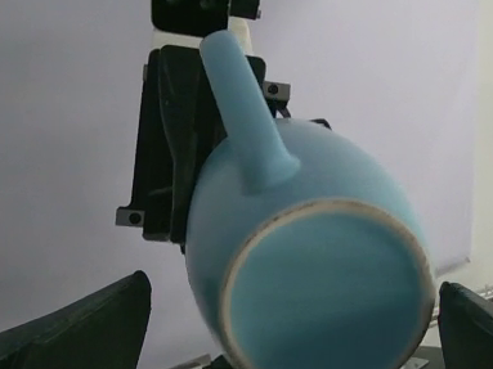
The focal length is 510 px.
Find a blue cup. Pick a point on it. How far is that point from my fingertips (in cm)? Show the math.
Where the fingertips would meet: pixel (292, 289), depth ≈ 14.9 cm
Blue cup: pixel (312, 277), depth ≈ 13.0 cm
Ahead = object depth − fingertip depth = 13.0 − 14.9 = -1.9 cm
Right of the fingertips ≈ 0.6 cm
Down from the fingertips ≈ -0.5 cm
Straight-line distance = √(ahead² + right² + down²) = √((-1.9)² + 0.6² + (-0.5)²) = 2.1 cm
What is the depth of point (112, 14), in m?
0.628
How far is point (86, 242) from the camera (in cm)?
75.0
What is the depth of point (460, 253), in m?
1.029
